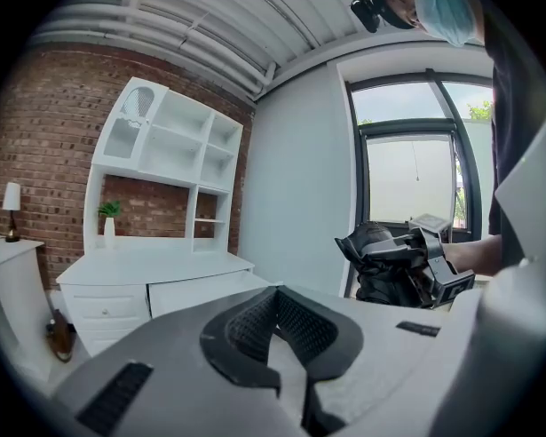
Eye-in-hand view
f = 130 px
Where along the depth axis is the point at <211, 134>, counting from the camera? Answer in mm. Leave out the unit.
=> 1154
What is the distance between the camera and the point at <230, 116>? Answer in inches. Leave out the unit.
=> 53.3
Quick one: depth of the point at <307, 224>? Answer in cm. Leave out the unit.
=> 97.0
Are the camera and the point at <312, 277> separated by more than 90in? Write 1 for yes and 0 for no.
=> 0
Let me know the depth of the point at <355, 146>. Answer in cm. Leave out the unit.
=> 97.1
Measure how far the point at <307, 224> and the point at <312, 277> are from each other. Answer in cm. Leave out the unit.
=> 39.3
